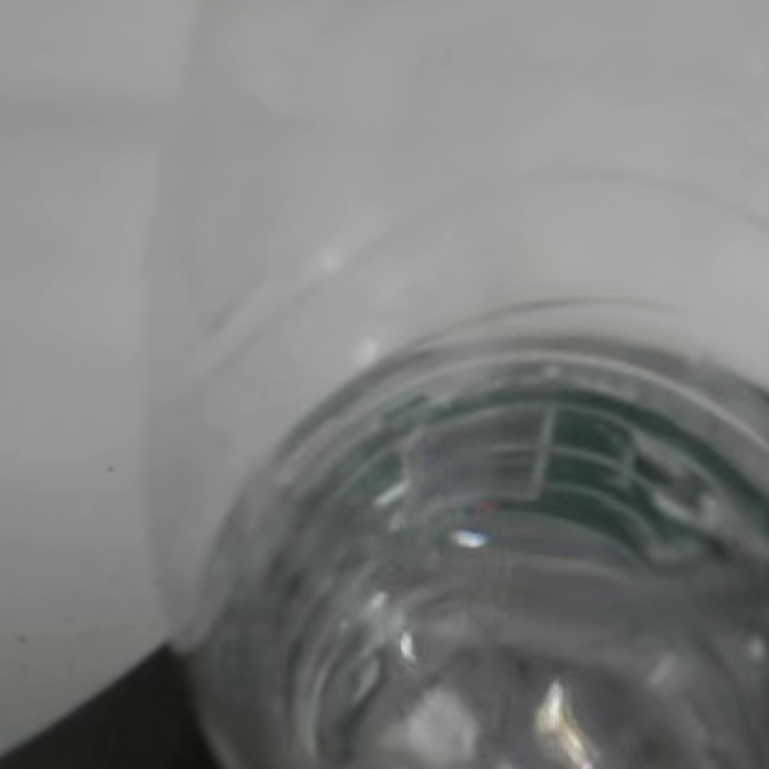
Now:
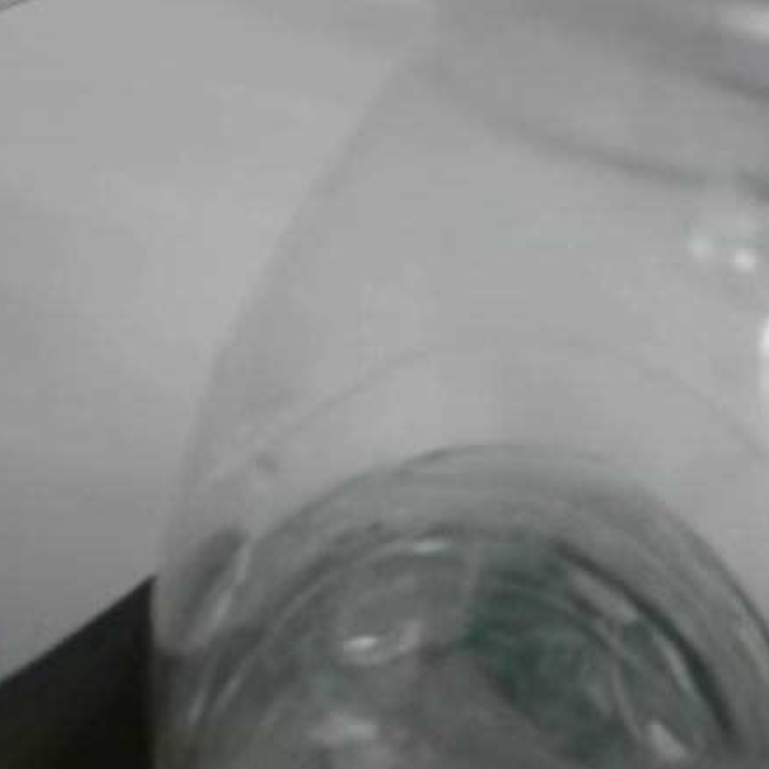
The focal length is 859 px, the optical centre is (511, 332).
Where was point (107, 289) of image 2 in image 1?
out of view
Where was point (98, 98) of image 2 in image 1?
out of view
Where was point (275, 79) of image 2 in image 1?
[60, 3]
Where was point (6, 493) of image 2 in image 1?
out of view
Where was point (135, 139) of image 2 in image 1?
out of view
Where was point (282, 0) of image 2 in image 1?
out of view
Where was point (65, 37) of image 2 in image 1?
out of view
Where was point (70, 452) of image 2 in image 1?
out of view
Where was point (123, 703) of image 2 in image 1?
on the gripper
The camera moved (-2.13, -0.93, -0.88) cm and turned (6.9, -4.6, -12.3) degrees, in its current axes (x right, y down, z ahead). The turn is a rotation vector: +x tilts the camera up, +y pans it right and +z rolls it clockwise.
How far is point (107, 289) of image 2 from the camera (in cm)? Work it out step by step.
In image 1: out of view, so can't triangulate
Depth by eye ≈ 27.0 cm
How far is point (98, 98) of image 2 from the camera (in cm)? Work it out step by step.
In image 1: out of view, so can't triangulate
Depth by eye ≈ 37.4 cm
